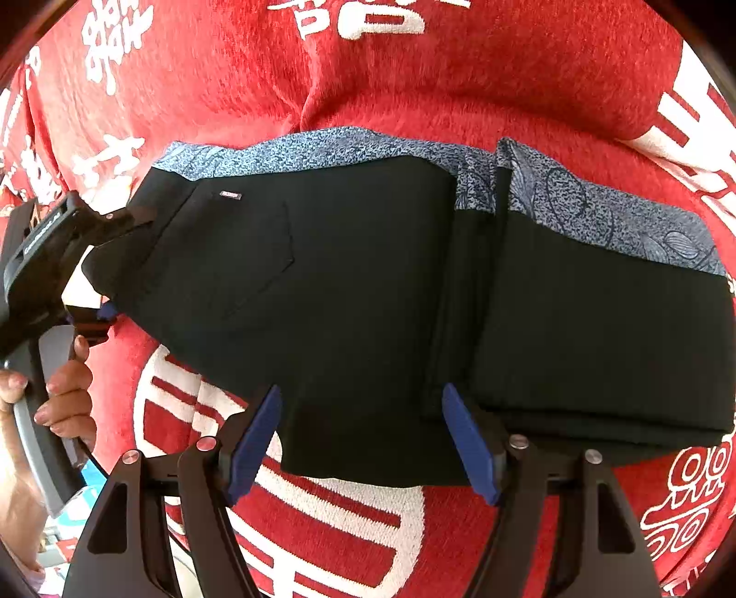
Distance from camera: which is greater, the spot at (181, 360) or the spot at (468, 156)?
My answer is the spot at (181, 360).

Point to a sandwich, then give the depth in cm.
I can't answer that: there isn't a sandwich in the photo.

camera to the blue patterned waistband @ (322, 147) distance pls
18.1 centimetres or so.

